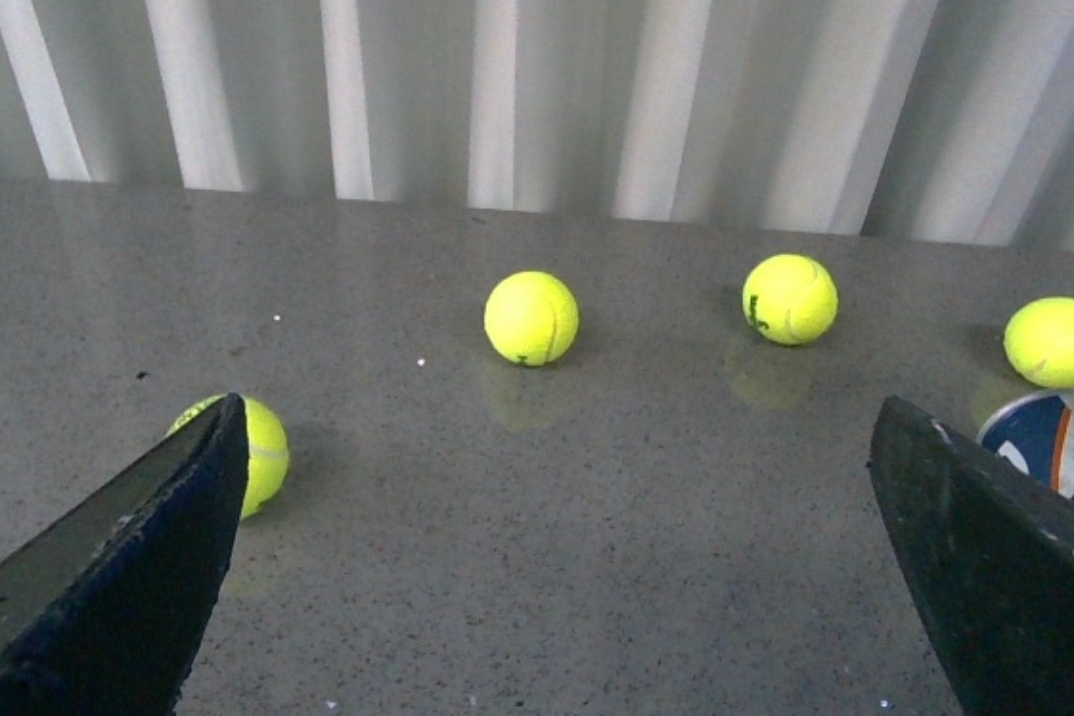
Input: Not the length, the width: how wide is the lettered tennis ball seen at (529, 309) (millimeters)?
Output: 65 millimeters
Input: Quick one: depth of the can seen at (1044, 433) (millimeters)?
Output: 402 millimeters
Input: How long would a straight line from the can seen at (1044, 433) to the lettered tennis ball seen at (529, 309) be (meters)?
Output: 0.301 meters
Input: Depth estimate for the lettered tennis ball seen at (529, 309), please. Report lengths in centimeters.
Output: 52.9 centimeters
